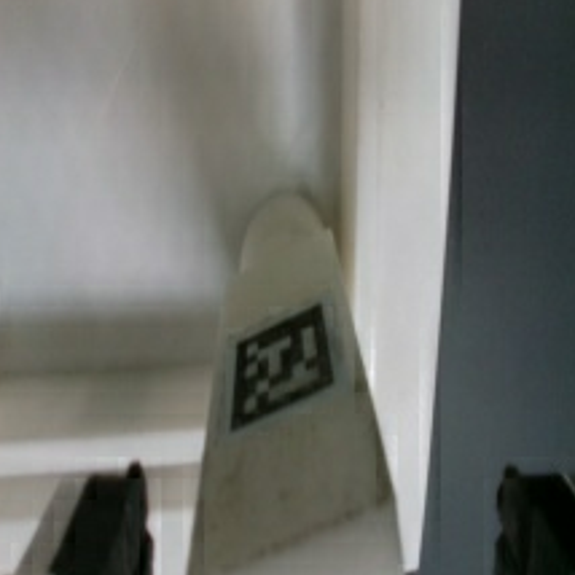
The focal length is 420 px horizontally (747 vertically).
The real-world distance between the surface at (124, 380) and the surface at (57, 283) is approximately 29 millimeters.
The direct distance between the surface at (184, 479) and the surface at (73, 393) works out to 42 millimeters.
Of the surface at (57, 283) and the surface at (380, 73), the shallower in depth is the surface at (380, 73).
